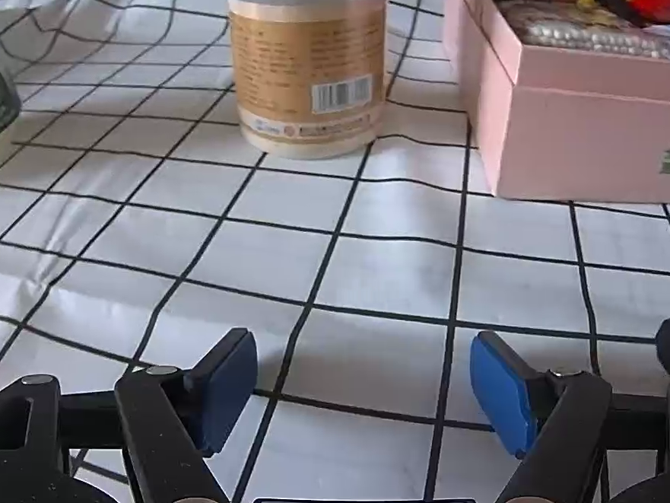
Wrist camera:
Operator: In this gripper camera view, is the orange label narrow enough to fit between fingers that open to 6 in?
Robot: Yes.
Operator: In terms of the image's left and right, which way does the orange label go to reach the pink box at x=664, y=133?
Robot: right
Operator: Going by the picture alone, is the orange label up or down from the pink box at x=664, y=133? One word.
Robot: up
